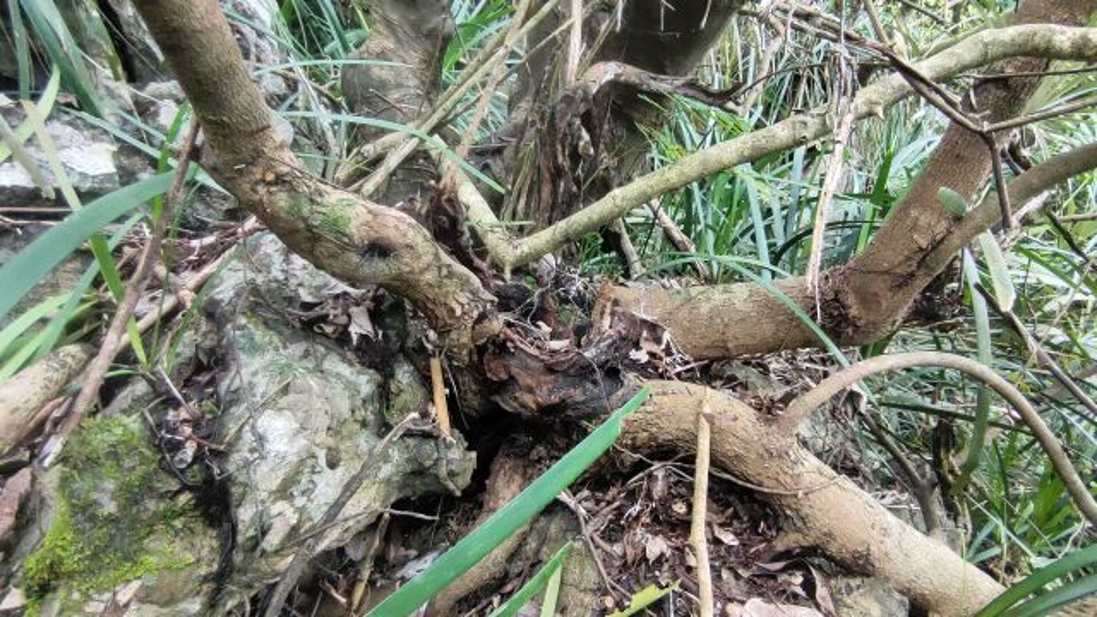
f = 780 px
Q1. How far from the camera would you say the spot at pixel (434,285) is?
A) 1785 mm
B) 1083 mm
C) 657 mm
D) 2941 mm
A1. B

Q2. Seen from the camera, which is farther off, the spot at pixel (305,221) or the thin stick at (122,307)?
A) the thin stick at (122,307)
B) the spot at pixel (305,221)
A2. B

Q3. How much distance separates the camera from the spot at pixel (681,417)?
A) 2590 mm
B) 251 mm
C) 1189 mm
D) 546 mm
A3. C

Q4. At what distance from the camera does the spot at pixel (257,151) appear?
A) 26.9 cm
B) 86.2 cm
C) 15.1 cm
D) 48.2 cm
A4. B

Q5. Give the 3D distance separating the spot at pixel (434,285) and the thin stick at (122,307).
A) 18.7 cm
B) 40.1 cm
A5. B

